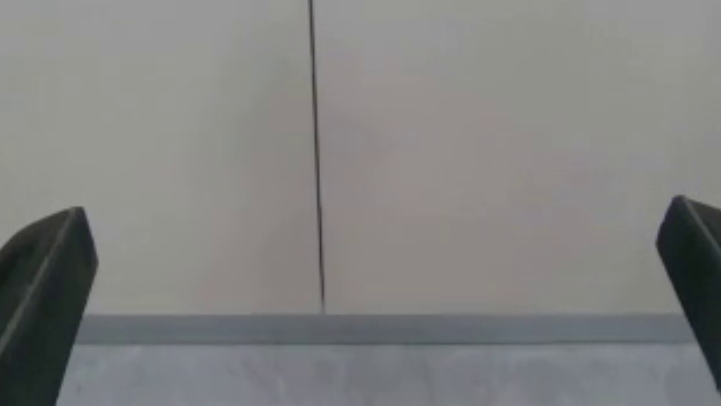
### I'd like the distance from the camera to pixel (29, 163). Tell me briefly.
Estimated at 71.5cm.

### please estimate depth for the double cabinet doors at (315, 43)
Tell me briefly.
I'd say 65.0cm.

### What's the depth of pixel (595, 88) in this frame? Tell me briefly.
68.6cm or so.

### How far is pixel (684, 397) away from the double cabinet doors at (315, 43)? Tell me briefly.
approx 62.5cm

